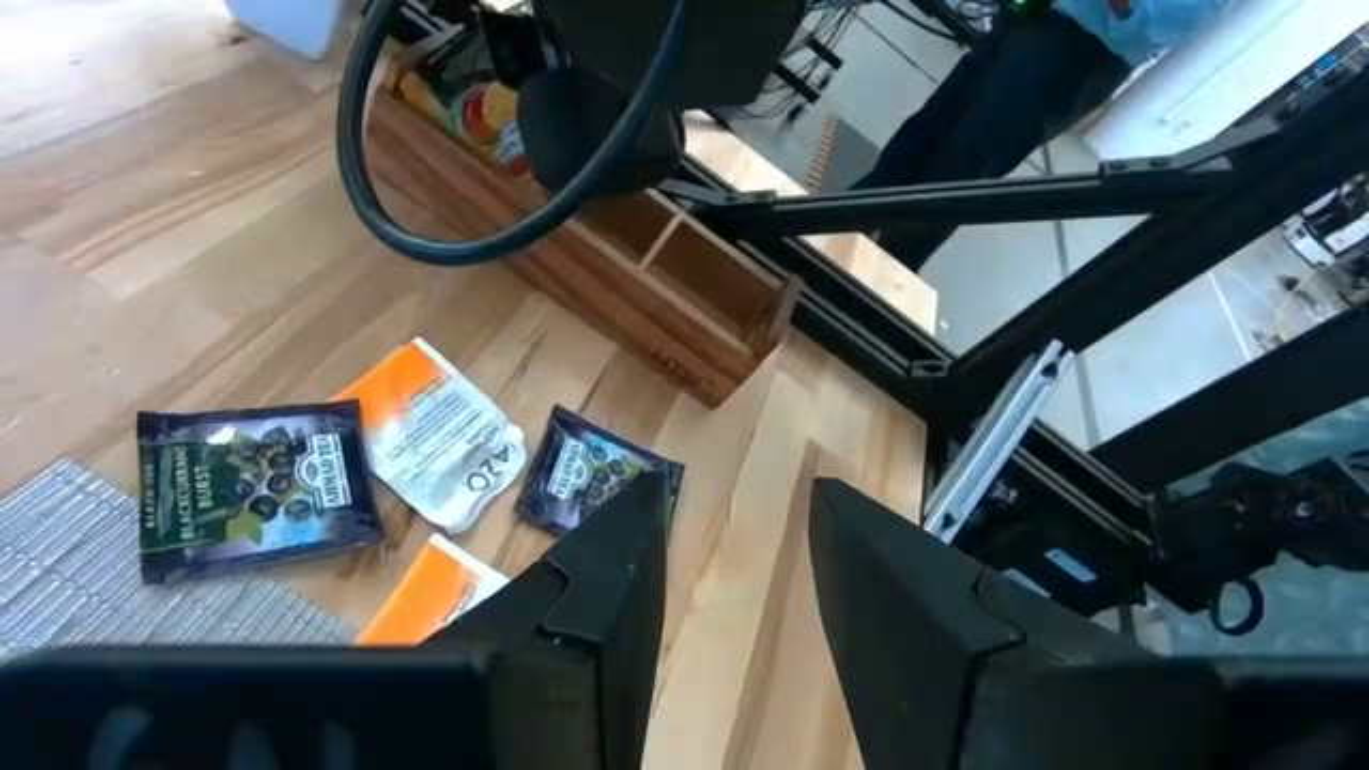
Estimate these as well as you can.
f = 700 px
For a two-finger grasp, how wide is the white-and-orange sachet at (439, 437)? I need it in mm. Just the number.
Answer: 79
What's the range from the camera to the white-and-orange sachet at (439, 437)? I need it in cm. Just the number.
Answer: 30.6
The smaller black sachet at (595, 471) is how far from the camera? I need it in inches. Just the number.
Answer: 13.3
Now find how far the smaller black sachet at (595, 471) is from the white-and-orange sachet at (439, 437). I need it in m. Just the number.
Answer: 0.075
